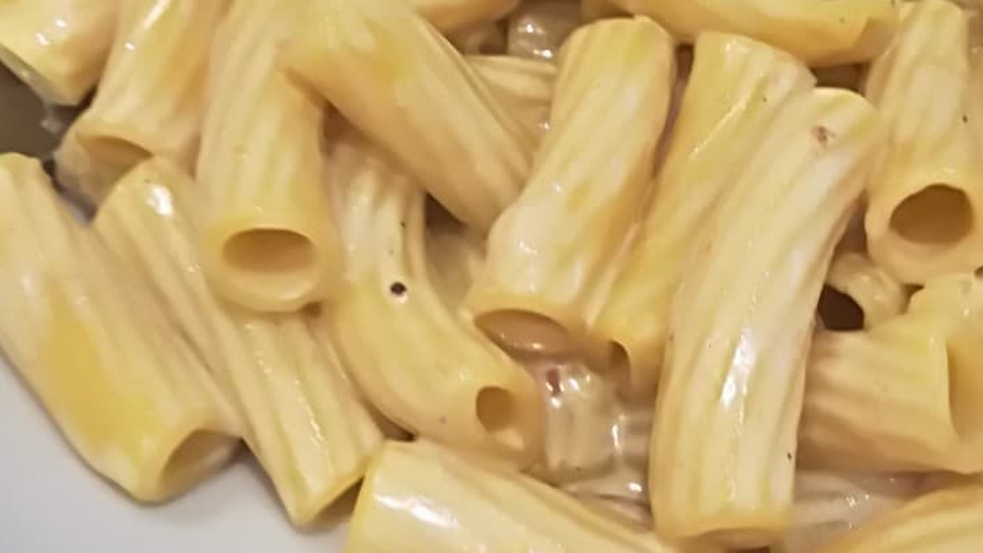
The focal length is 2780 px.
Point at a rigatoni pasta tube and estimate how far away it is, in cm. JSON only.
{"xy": [752, 322], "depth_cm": 32.8}
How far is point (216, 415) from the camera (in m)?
0.329
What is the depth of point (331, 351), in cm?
33.9
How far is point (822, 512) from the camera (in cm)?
33.2
